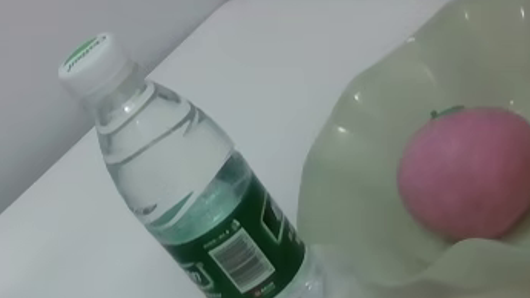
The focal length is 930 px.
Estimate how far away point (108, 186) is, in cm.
75.2
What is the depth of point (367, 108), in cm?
50.4
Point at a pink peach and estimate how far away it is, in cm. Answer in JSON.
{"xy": [469, 171], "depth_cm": 41.8}
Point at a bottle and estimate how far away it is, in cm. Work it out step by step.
Pixel: (202, 218)
Endpoints: (141, 223), (238, 152)
Span in pixels = sqrt((238 - 141)^2 + (223 - 152)^2) = 120 px
Physical span: about 5.8 cm
Distance = focal length * physical span / span in pixels = 930 * 5.8 / 120 = 45.0 cm
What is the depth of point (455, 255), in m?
0.366
